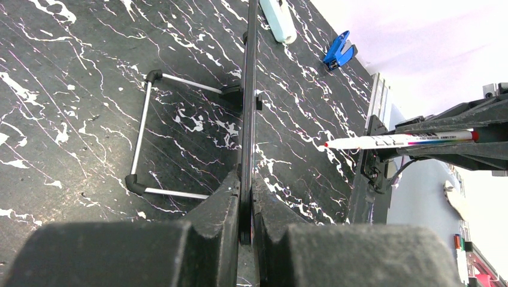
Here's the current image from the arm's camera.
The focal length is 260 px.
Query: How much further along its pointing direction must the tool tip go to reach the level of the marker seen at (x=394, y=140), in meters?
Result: Approx. 0.049 meters.
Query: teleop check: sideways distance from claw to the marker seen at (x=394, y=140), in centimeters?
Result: Roughly 11.5 centimeters right.
